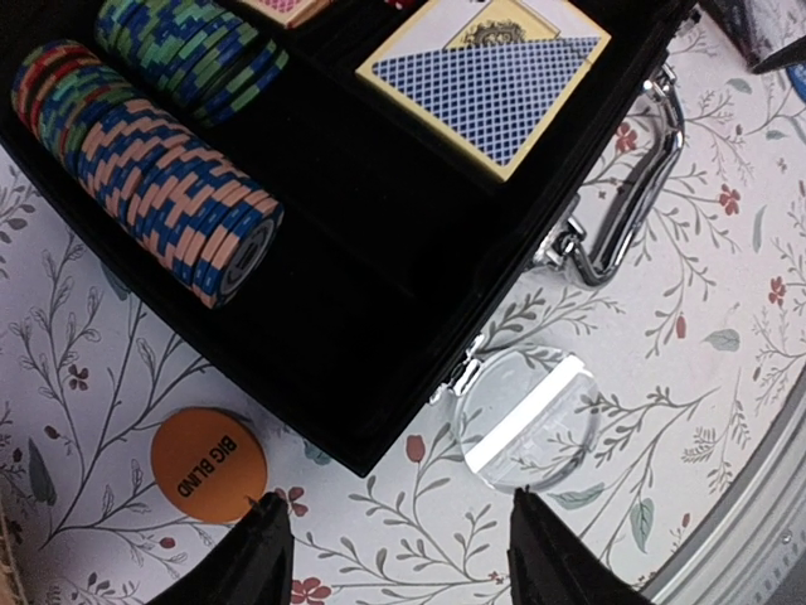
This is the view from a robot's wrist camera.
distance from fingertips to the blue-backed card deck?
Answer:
5.5 inches
